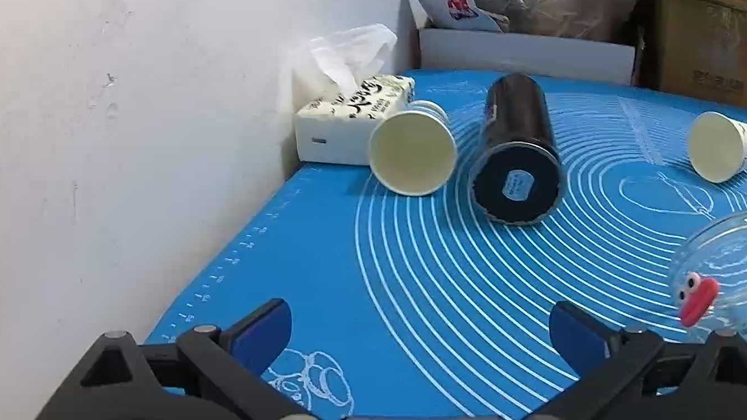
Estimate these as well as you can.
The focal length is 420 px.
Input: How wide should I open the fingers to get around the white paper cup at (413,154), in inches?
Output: Probably around 2.8 in.
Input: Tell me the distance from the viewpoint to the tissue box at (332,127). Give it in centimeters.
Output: That's 37.1 cm.
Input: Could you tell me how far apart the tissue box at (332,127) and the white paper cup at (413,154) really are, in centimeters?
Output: 9.1 cm
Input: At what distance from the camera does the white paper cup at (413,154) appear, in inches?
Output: 13.0 in or so.
